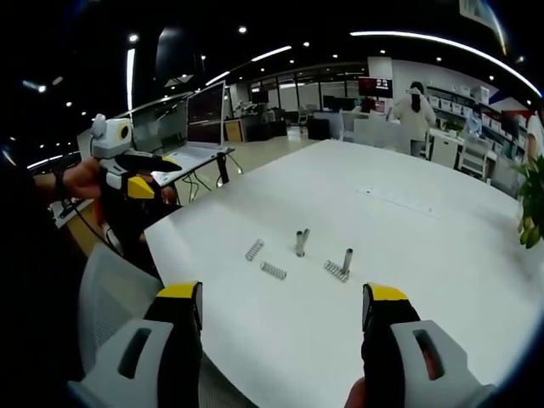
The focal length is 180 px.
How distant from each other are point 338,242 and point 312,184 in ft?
0.946

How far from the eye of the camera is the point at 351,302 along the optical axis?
0.246 m

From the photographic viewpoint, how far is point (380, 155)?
0.833 m

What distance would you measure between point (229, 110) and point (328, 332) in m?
6.324

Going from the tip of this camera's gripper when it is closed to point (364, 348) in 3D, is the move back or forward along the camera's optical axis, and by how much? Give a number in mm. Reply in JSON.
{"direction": "back", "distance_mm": 62}

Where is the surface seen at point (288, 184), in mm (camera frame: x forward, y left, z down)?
(623, -34, -81)

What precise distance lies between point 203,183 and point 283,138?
125.32 inches

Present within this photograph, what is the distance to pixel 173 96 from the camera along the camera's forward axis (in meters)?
4.456

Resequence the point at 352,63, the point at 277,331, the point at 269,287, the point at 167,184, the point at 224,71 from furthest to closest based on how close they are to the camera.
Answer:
the point at 224,71 > the point at 352,63 > the point at 167,184 > the point at 269,287 > the point at 277,331

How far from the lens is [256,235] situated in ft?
1.375

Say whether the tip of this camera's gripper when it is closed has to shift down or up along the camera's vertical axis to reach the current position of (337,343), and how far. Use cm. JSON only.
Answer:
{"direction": "down", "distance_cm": 13.1}

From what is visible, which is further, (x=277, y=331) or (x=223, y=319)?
(x=223, y=319)

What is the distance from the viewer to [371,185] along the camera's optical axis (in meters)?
0.559

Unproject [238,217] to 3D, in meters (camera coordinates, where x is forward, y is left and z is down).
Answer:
(0.489, 0.111, 0.025)

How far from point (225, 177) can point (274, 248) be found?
0.566 meters

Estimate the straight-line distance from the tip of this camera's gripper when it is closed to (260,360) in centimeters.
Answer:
16.5

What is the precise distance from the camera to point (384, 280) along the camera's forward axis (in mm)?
265

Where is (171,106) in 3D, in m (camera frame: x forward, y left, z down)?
(4.560, 3.620, -3.414)

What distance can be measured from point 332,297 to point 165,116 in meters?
6.617

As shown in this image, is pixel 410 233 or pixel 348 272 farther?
pixel 410 233

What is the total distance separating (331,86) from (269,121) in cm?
236.7

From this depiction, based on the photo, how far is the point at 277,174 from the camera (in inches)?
28.14

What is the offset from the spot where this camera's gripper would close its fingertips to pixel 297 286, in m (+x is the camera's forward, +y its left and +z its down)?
(0.164, -0.029, 0.075)

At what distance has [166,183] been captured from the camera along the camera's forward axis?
0.446 m

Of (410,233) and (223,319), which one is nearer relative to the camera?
(223,319)

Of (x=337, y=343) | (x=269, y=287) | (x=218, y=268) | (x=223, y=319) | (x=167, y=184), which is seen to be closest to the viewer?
(x=337, y=343)

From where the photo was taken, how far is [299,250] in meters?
0.342
